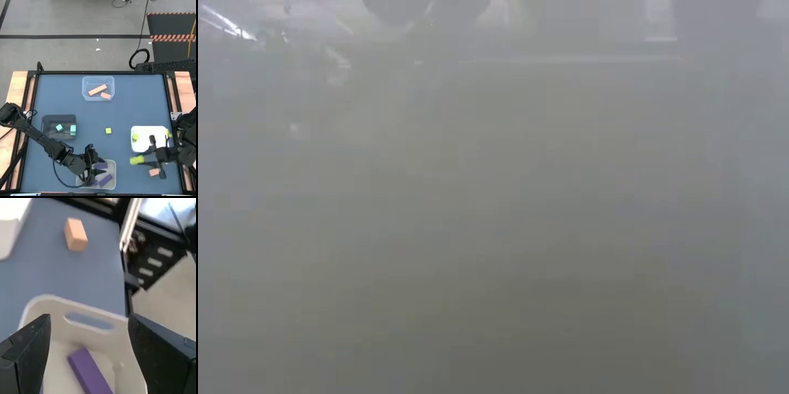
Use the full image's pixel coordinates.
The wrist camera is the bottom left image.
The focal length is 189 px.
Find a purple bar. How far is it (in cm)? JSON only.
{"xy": [88, 369], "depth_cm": 20.9}
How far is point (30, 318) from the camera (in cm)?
16.8
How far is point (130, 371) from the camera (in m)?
0.213
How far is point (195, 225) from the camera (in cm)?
48.8
